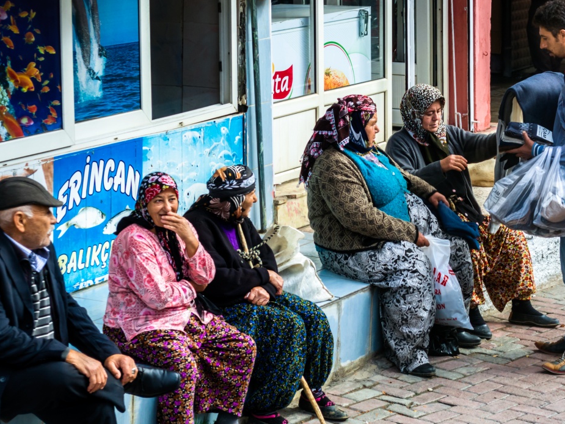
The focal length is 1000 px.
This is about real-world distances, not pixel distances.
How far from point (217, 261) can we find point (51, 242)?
0.97m

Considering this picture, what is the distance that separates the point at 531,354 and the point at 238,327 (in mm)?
2078

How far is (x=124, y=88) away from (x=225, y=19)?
98 cm

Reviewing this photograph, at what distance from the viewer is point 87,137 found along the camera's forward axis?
5.69 m

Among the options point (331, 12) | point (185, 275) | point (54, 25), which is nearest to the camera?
point (185, 275)

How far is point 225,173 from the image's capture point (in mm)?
4732

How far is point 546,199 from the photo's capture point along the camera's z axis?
5263 mm

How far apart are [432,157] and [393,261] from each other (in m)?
0.94

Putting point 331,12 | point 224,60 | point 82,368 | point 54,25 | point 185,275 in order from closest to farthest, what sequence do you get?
point 82,368 < point 185,275 < point 54,25 < point 224,60 < point 331,12

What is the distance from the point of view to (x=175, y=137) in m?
6.14

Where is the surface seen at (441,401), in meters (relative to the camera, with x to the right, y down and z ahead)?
(0.83, 0.99, 5.22)

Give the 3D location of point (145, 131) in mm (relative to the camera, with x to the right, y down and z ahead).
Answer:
(-822, -484, 5963)

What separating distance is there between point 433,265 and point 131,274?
80.5 inches

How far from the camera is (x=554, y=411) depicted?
5.08m

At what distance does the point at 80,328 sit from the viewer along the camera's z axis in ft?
13.4

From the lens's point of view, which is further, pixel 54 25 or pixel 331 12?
pixel 331 12

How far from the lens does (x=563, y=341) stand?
5.90m

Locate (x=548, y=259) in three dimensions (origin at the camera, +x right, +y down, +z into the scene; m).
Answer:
(1.95, 0.35, 7.32)

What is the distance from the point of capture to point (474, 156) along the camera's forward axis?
6407 millimetres

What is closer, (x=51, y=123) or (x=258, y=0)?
(x=51, y=123)

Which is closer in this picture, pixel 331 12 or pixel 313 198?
pixel 313 198

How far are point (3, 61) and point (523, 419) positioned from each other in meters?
3.21

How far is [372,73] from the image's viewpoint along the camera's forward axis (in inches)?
338
